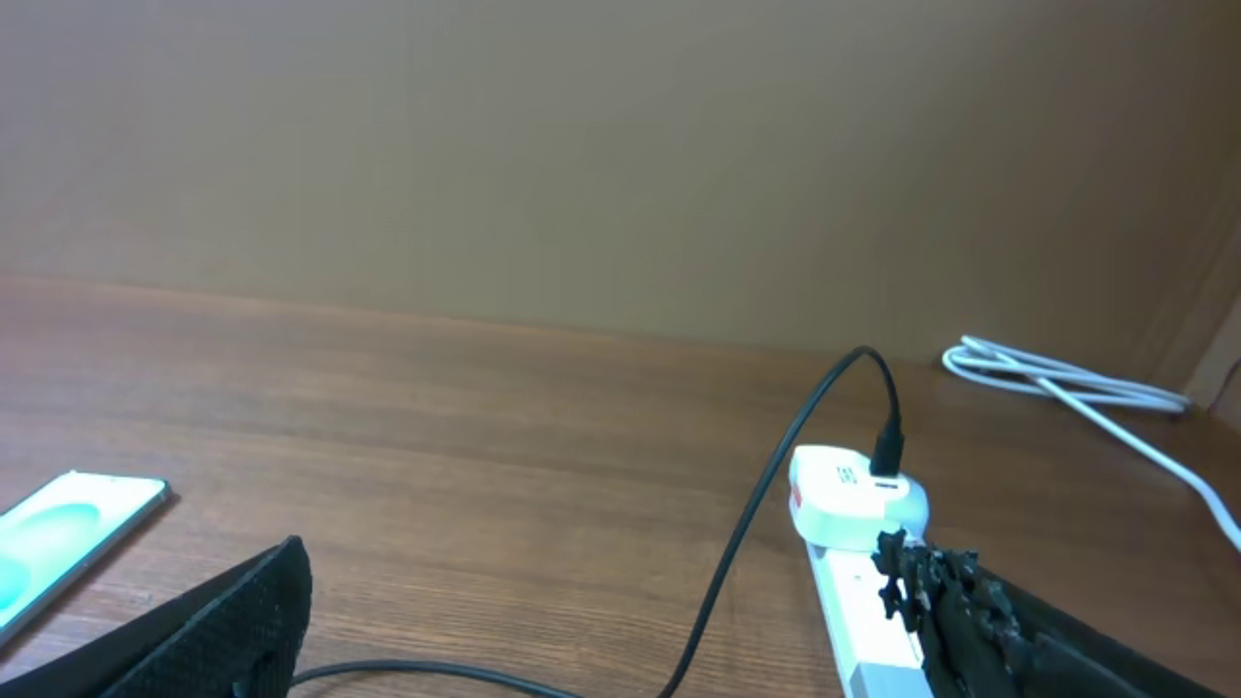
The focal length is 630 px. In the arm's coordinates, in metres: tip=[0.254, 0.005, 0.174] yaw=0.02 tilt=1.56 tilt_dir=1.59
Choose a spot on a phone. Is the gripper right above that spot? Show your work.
Phone: pixel (70, 534)
Where the gripper would land: below the picture
Offset right in the picture ≈ -0.271 m
Offset up in the picture ≈ 0.180 m
Picture right, in the arm's axes = (cos(yaw), sin(yaw)) = (cos(0.02), sin(0.02)) = (1.000, 0.020)
Picture up, in the arm's axes = (-sin(yaw), cos(yaw)) = (-0.020, 1.000)
Move = offset right · picture right + offset up · picture up = -0.271 · (1.000, 0.020) + 0.180 · (-0.020, 1.000) = (-0.275, 0.175) m
Target = tip + move = (0.254, 0.005) + (-0.275, 0.175) = (-0.021, 0.180) m
Length of the move = √((-0.275)² + 0.175²) = 0.326 m
Lined up (within 0.02 m)? 0.326 ≥ 0.02, so no
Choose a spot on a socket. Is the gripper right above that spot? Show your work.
Socket: pixel (850, 621)
Where the gripper would land: below the picture
Offset right in the picture ≈ 0.127 m
Offset up in the picture ≈ 0.145 m
Picture right, in the arm's axes = (cos(yaw), sin(yaw)) = (cos(0.02), sin(0.02)) = (1.000, 0.020)
Picture up, in the arm's axes = (-sin(yaw), cos(yaw)) = (-0.020, 1.000)
Move = offset right · picture right + offset up · picture up = 0.127 · (1.000, 0.020) + 0.145 · (-0.020, 1.000) = (0.124, 0.148) m
Target = tip + move = (0.254, 0.005) + (0.124, 0.148) = (0.378, 0.153) m
Length of the move = √(0.124² + 0.148²) = 0.193 m
Lined up (within 0.02 m)? 0.193 ≥ 0.02, so no
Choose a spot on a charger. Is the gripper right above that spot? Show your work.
Charger: pixel (848, 501)
Where the gripper would land: below the picture
Offset right in the picture ≈ 0.134 m
Offset up in the picture ≈ 0.195 m
Picture right, in the arm's axes = (cos(yaw), sin(yaw)) = (cos(0.02), sin(0.02)) = (1.000, 0.020)
Picture up, in the arm's axes = (-sin(yaw), cos(yaw)) = (-0.020, 1.000)
Move = offset right · picture right + offset up · picture up = 0.134 · (1.000, 0.020) + 0.195 · (-0.020, 1.000) = (0.130, 0.198) m
Target = tip + move = (0.254, 0.005) + (0.130, 0.198) = (0.384, 0.203) m
Length of the move = √(0.130² + 0.198²) = 0.237 m
Lined up (within 0.02 m)? 0.237 ≥ 0.02, so no
